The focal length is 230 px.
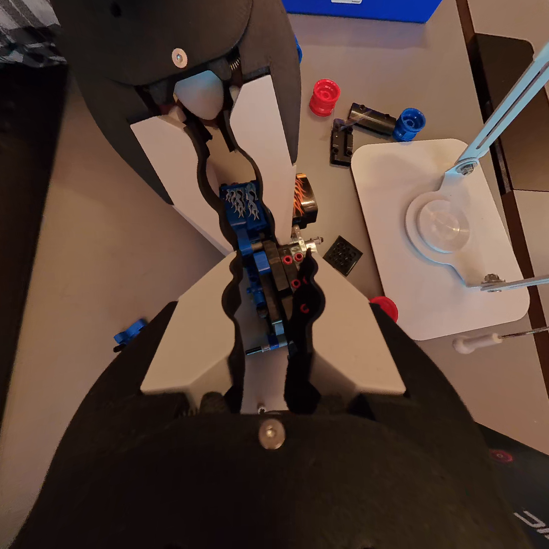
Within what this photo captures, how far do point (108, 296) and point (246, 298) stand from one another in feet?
0.409

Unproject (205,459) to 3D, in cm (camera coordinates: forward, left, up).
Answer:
(4.5, 1.4, -3.7)

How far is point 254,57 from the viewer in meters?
0.099

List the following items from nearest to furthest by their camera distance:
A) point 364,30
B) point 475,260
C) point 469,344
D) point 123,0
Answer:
point 123,0 < point 469,344 < point 475,260 < point 364,30

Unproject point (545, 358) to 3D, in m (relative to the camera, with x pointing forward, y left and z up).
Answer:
(0.248, -0.292, -0.090)

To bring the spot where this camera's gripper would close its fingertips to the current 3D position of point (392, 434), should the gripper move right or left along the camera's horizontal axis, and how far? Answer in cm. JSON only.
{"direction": "right", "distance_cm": 2.5}

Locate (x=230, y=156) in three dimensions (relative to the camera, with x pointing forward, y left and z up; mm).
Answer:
(253, 48, 130)

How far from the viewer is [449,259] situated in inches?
9.83

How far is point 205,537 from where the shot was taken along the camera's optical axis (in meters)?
0.037

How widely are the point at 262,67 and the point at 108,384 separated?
132 mm

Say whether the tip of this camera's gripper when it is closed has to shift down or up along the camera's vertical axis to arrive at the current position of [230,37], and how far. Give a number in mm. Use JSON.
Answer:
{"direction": "up", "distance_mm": 80}

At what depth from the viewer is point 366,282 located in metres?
0.242

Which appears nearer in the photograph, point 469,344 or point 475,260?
point 469,344

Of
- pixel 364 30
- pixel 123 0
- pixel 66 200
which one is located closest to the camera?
pixel 123 0

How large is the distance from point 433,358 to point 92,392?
0.276 m

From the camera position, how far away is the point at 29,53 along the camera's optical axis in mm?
189

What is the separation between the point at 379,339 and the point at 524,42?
0.577 metres

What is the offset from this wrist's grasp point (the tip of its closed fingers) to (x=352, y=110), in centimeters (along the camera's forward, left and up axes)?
(12.0, -9.2, 17.9)

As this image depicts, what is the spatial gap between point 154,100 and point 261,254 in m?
0.092

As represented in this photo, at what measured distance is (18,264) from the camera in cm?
19.7

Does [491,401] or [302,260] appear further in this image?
[491,401]

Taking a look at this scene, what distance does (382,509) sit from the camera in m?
0.040

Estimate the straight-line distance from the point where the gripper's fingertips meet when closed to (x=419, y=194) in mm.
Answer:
219

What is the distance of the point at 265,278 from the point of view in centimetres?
15.2

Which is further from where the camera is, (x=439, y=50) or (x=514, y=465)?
(x=439, y=50)

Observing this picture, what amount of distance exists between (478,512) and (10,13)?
328 mm

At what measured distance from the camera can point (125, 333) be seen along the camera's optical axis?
7.77 inches
